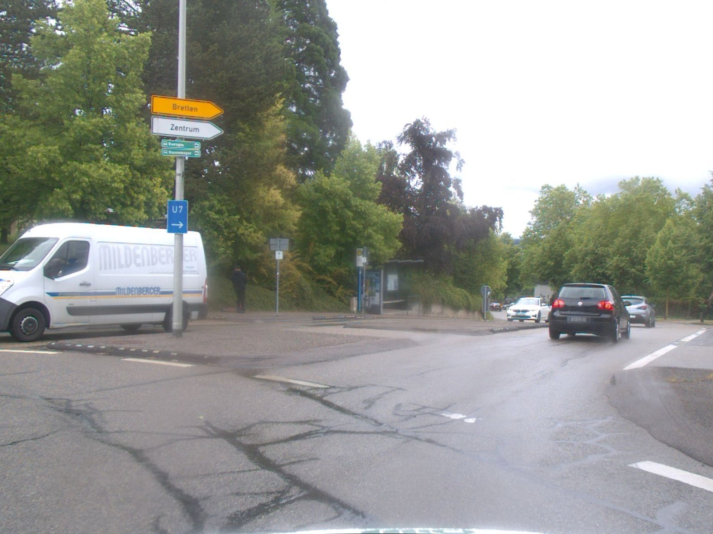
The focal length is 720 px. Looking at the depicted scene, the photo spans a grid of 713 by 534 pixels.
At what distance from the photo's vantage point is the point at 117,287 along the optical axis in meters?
16.2

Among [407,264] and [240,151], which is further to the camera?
[407,264]

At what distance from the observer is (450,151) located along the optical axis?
157ft

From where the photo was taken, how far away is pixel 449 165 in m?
49.2

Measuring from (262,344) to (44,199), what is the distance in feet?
44.7

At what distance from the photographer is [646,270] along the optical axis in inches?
2948

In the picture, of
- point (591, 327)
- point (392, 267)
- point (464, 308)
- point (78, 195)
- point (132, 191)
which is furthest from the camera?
point (464, 308)

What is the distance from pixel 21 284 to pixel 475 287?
1797 inches

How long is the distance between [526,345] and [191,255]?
835 centimetres

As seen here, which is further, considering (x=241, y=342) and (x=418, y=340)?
(x=418, y=340)

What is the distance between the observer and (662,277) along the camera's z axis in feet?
223

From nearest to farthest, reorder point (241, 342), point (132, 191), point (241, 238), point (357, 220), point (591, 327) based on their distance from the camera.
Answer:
point (241, 342) < point (591, 327) < point (132, 191) < point (241, 238) < point (357, 220)

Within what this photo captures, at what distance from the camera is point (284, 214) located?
32.8 m

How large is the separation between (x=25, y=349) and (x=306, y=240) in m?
26.1

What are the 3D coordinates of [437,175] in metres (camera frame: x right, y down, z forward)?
(5.44, -5.86, 48.03)

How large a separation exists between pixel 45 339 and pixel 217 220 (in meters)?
15.6

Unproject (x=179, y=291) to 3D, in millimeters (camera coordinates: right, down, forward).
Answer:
(-4271, 558, 17543)

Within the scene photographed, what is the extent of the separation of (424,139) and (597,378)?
122ft

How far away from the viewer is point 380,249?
3747 cm

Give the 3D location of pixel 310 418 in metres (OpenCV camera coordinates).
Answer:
(-0.46, 1.47, 7.40)

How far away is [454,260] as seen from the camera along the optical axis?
54.3 metres

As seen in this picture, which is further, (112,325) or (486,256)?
(486,256)

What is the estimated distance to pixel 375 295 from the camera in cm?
3956
